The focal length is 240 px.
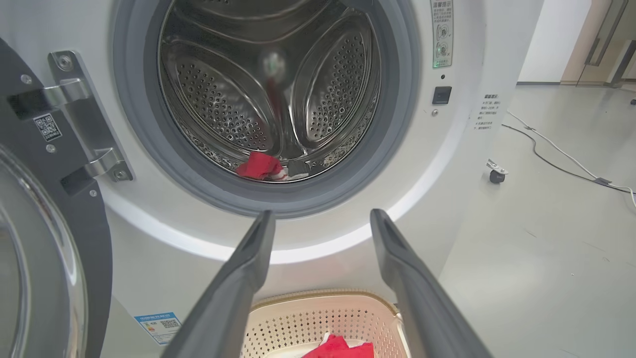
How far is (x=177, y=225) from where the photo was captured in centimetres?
30.3

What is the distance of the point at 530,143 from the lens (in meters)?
1.22

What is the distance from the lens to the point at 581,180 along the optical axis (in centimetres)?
91.9

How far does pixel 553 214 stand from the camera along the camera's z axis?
755 mm

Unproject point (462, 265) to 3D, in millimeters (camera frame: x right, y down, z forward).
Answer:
(354, 220, 592)

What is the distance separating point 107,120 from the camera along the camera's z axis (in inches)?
8.87

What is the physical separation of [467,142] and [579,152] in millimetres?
1390

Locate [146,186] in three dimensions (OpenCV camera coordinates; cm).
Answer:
(-19.5, 1.2, 26.9)

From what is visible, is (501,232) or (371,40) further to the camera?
(501,232)

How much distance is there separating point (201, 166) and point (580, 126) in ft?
6.98

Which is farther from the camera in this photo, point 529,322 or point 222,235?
point 529,322

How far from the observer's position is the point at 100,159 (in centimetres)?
22.5

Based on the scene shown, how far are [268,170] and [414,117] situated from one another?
0.21 metres

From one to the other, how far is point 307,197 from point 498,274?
54.7 centimetres

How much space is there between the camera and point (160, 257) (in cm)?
30.3

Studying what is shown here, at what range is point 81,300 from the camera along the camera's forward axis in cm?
14.8

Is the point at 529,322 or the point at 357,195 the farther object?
the point at 529,322

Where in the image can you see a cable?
(563, 151)
